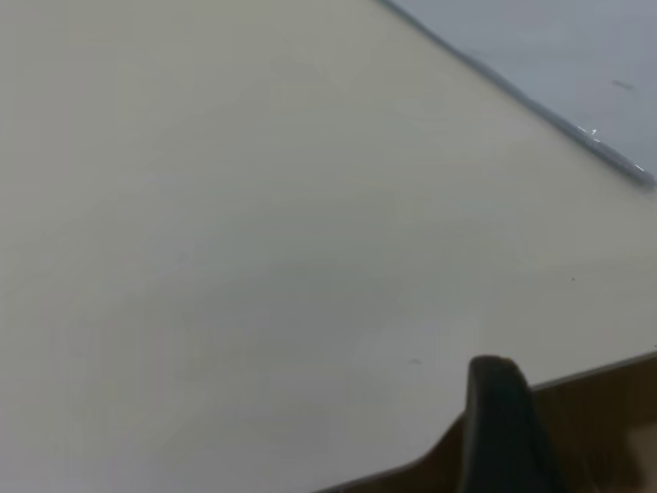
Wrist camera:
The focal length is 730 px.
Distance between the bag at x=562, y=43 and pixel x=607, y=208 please 15.0cm.
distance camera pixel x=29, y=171 55.2cm.
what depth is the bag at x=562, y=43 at 58.2cm.
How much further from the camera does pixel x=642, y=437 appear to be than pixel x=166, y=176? 78.6cm.
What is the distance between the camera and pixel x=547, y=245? 51.0cm.
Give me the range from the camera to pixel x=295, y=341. 48.8cm.
